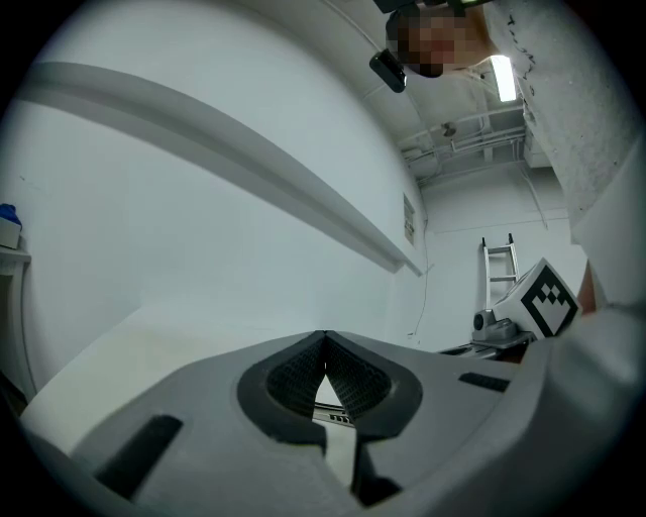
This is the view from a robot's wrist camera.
Question: In this image, is the spot at 434,281 over 3000 millimeters away from the camera?
Answer: No.

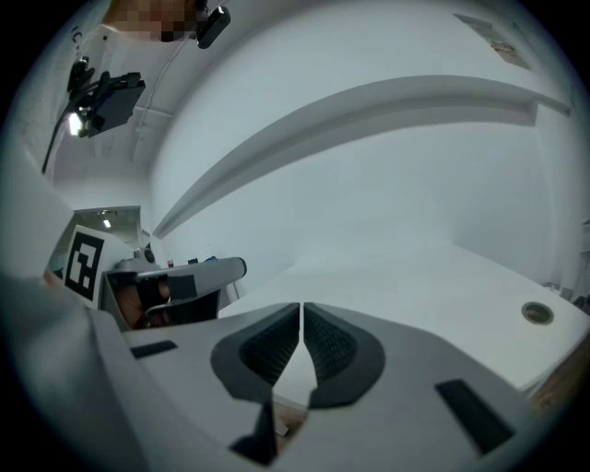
Question: In this image, is the spot at 353,152 over 200 millimeters away from the camera?
Answer: Yes.

